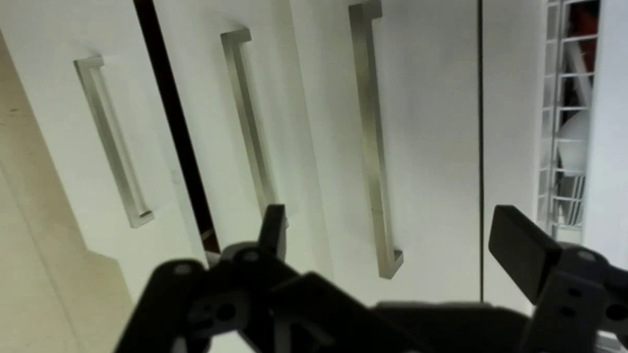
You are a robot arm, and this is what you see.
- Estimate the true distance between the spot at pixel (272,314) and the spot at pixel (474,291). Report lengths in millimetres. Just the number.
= 303
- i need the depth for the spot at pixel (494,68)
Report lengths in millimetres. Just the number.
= 269
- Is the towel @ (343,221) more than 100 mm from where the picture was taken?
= towel not visible
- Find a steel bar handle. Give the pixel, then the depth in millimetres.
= (372,139), 311 mm
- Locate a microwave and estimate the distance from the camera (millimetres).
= not in frame
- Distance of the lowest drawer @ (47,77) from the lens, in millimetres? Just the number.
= 665
